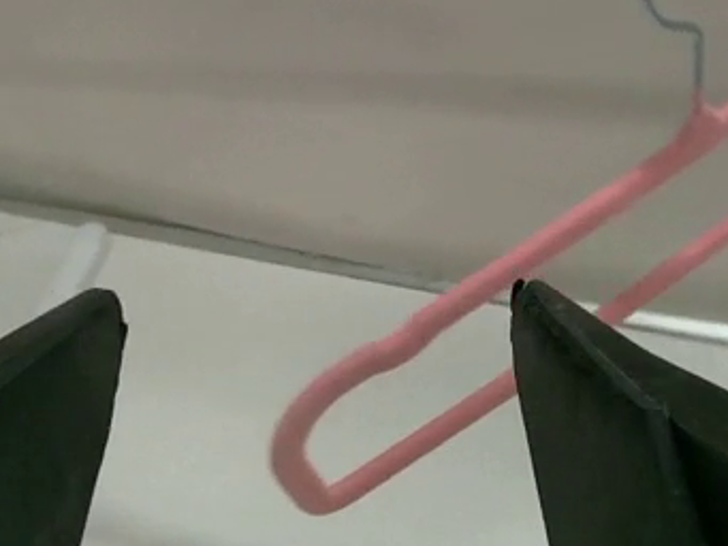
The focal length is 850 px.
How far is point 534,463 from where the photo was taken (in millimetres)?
137

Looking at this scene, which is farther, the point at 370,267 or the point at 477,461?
the point at 370,267

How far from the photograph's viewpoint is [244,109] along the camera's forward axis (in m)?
0.689

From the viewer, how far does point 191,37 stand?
2.106ft

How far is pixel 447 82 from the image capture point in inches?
23.27

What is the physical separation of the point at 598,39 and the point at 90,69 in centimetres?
43.1

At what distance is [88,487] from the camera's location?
5.18 inches

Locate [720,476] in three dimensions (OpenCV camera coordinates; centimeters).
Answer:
(2.9, 1.6, 7.0)

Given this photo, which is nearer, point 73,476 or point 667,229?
point 73,476

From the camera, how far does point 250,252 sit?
83.1 centimetres

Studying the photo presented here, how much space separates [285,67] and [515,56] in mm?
180

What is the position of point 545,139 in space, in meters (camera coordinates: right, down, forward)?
(0.130, -0.097, 0.605)

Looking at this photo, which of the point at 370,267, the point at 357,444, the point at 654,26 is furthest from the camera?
the point at 370,267

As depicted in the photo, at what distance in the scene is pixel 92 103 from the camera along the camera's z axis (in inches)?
29.62

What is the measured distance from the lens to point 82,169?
845 mm

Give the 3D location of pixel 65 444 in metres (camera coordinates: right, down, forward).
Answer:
(-0.042, 0.024, 0.120)

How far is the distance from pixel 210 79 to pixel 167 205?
0.662ft

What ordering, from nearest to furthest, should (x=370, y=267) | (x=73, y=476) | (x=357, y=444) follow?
(x=73, y=476) < (x=357, y=444) < (x=370, y=267)

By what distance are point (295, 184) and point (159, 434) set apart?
9.56 inches

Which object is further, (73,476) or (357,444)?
(357,444)

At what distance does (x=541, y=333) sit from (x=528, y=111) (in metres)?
0.483

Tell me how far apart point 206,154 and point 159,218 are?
13.9 cm

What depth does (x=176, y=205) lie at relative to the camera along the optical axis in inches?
32.90
